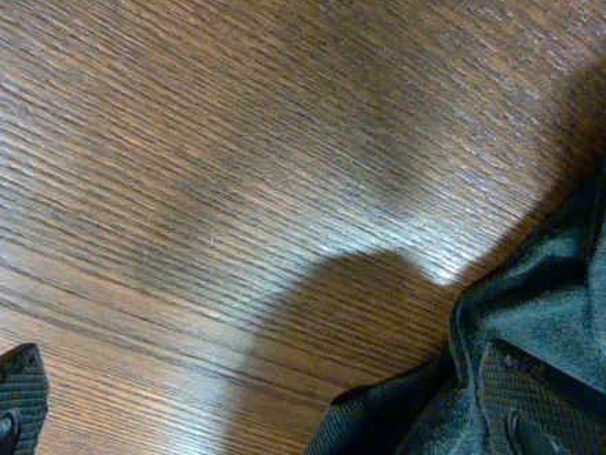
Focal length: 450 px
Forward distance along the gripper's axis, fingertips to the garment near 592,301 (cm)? 2.3
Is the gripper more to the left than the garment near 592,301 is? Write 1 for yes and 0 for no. 1
